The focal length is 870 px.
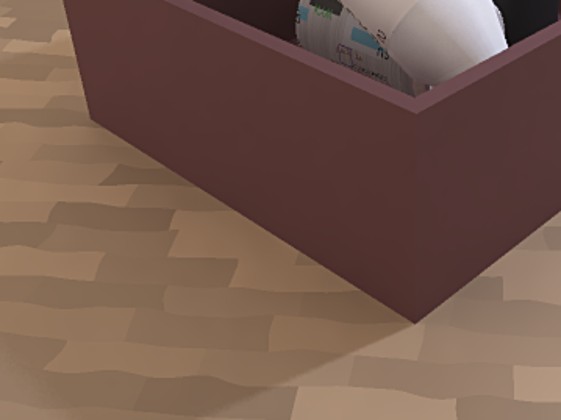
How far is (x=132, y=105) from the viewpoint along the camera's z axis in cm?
56.1

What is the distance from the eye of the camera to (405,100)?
366 mm

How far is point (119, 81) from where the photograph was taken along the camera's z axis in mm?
560

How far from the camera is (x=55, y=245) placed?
0.51 metres

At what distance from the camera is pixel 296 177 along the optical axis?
1.479ft
